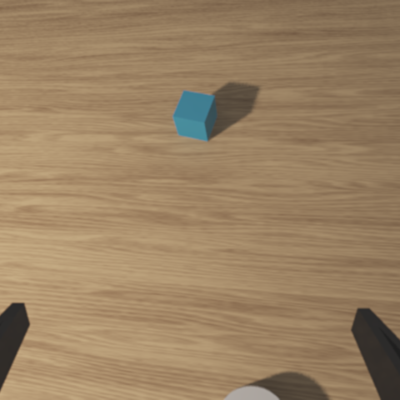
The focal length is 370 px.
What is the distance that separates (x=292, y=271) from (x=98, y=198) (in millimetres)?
181

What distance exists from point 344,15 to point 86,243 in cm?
34.6

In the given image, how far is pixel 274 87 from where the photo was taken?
361 mm

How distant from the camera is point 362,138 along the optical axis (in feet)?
1.071

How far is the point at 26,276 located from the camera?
31.2 cm

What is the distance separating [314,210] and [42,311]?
0.239 m

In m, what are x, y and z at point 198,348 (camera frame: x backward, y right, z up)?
(-0.273, -0.001, -0.111)

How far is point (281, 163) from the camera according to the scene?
326 mm

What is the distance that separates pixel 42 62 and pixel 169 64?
15.3 cm

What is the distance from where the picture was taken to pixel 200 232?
1.014 feet

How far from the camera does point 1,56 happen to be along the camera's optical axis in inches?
16.88

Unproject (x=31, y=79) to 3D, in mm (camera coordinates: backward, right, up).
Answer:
(-407, -191, 137)

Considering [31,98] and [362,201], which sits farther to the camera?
[31,98]

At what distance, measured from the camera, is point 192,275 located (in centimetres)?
29.5

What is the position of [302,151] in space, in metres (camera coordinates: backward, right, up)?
(-0.329, 0.091, 0.043)

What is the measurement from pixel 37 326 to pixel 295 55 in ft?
1.141

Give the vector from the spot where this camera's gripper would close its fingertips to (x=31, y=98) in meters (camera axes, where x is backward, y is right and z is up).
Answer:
(-0.287, -0.183, 0.146)

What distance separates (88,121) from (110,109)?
0.026 metres

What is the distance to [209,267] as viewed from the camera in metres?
0.296

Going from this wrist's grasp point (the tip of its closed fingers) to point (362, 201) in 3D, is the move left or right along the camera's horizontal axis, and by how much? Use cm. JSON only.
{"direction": "right", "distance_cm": 13.6}

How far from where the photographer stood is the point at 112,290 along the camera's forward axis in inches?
11.73
